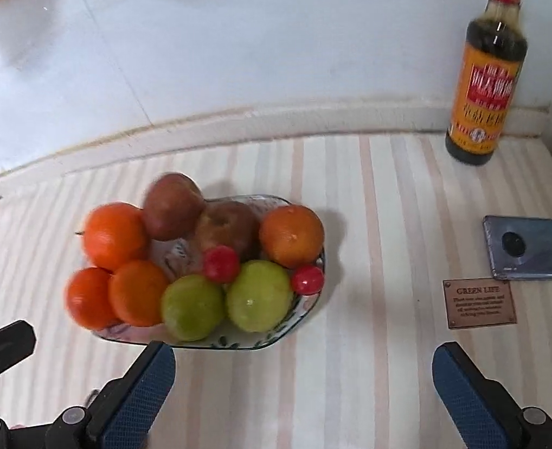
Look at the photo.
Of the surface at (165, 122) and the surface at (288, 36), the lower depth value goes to the surface at (288, 36).
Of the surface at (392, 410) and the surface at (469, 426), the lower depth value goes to the surface at (469, 426).
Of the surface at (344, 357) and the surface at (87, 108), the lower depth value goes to the surface at (344, 357).
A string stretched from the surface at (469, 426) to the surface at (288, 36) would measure 359 millimetres.
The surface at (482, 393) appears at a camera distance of 72 millimetres.
